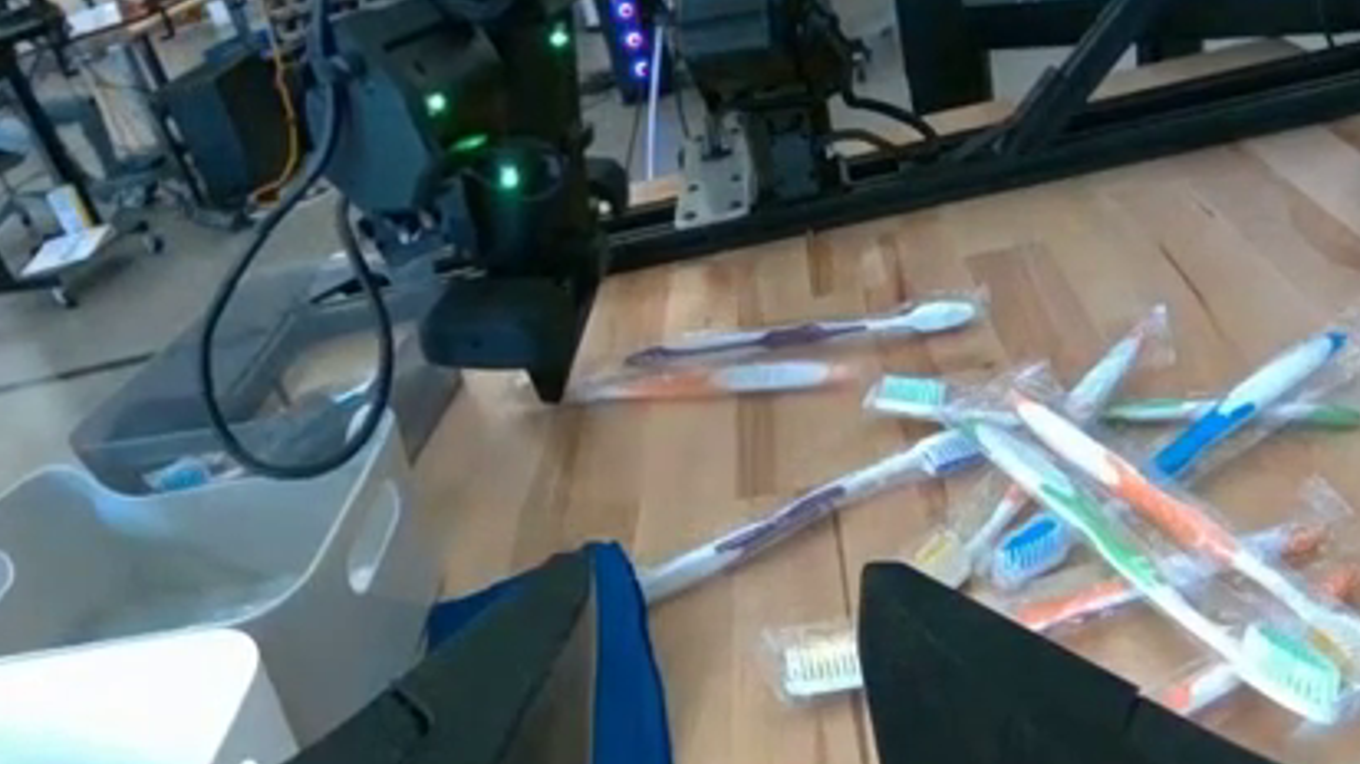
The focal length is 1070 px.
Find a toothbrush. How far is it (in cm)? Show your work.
Position in the image: (940, 456)
Edge pixels: (644, 584), (970, 442)
Apparent size = sqrt((970 - 644)^2 + (584 - 442)^2) = 356 px
Physical size ≈ 15.0 cm
Depth = focal length * physical size / apparent size = 1070 * 15.0 / 356 = 45.1 cm
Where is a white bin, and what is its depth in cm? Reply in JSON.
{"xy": [11, 600], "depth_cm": 46.3}
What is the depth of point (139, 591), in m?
0.51
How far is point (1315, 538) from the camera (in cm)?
35.5
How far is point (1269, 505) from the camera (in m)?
0.38
